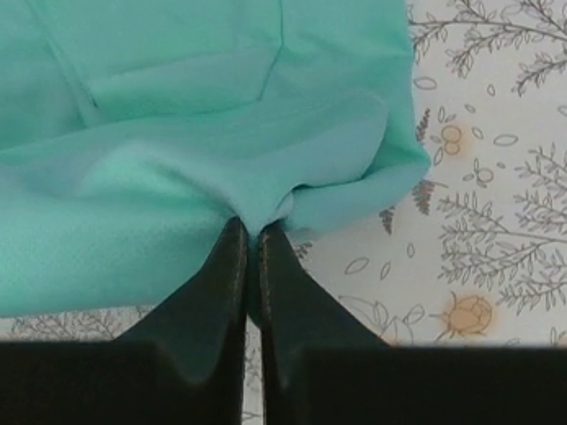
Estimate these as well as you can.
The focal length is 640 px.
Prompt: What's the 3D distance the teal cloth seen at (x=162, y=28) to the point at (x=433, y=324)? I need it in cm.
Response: 19.1 centimeters

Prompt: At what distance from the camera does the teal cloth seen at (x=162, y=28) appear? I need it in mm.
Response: 307 millimeters

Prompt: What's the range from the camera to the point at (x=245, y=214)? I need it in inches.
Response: 5.8 inches

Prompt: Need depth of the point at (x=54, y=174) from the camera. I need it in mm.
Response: 176 millimeters

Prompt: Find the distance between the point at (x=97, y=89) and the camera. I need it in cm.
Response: 30.8 centimeters

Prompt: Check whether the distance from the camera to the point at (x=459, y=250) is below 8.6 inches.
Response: no

